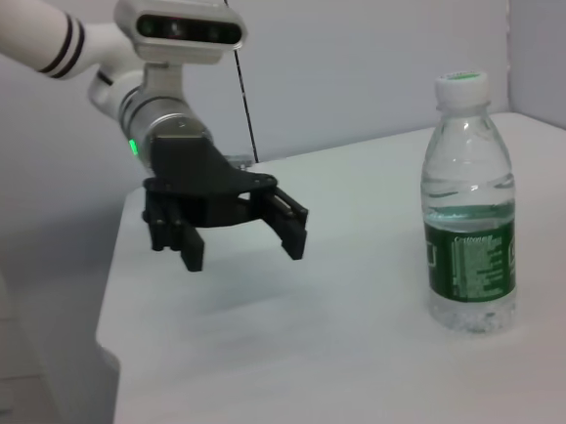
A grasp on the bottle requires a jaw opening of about 2.3 in.
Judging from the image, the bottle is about 6.9 in long.
